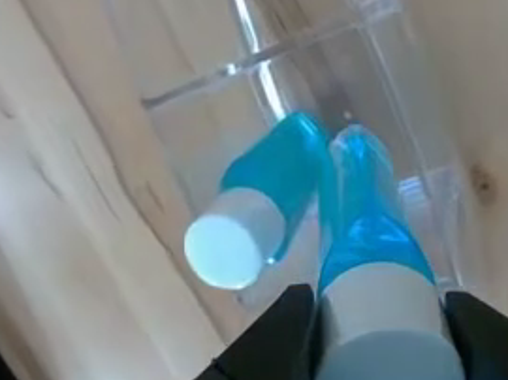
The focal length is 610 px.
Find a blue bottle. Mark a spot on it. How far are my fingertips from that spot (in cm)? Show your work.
Where the fingertips would meet: at (379, 316), depth ≈ 11.0 cm
Blue bottle: at (239, 234), depth ≈ 15.4 cm
Forward = object depth - fingertip depth = 15.4 - 11.0 = 4.4 cm
Right of the fingertips ≈ -3.1 cm
Down from the fingertips ≈ -1.3 cm
Distance = √(forward² + right² + down²) = √(4.4² + (-3.1)² + (-1.3)²) = 5.5 cm
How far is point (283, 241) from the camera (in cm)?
16.3
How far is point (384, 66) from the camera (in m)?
0.22
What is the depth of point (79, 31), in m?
0.25
